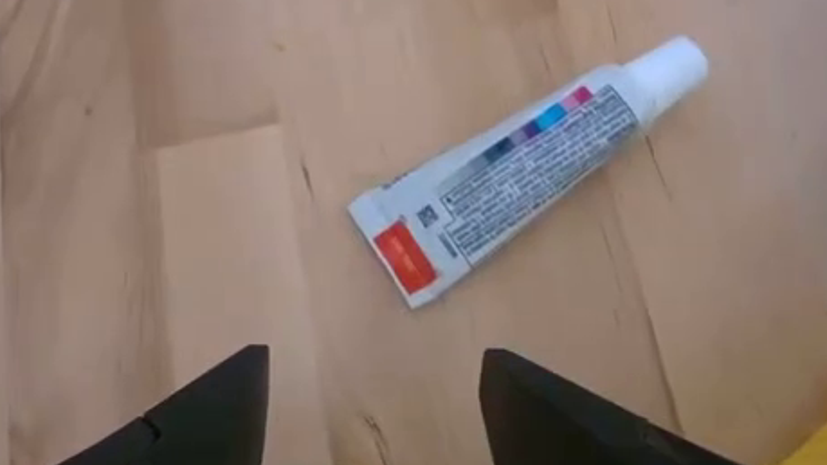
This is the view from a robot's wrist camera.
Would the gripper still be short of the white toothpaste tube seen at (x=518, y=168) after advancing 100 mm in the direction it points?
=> no
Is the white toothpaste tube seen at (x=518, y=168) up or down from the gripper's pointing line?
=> up
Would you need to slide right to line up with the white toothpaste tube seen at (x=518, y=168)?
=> yes
